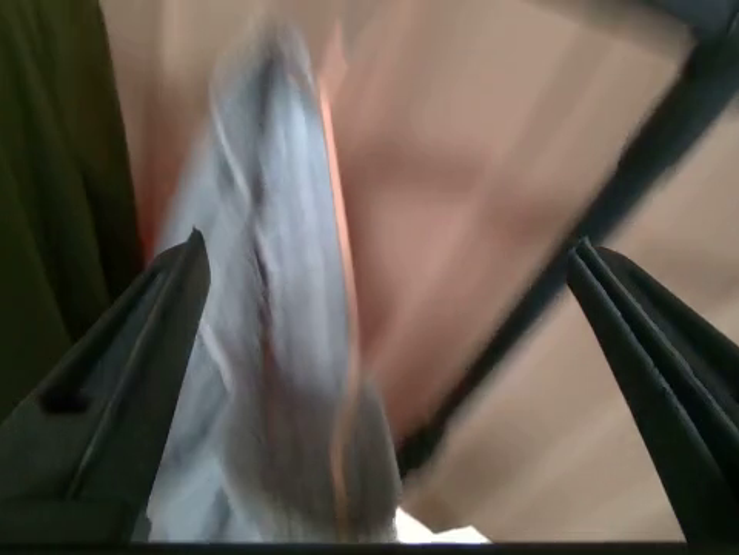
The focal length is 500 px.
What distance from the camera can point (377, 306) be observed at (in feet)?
2.311

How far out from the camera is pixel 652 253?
60.8cm

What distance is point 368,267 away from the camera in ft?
2.145

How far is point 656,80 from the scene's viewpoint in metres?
0.458

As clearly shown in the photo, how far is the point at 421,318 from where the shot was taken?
2.352 feet

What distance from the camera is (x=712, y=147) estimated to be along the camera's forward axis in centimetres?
50.6
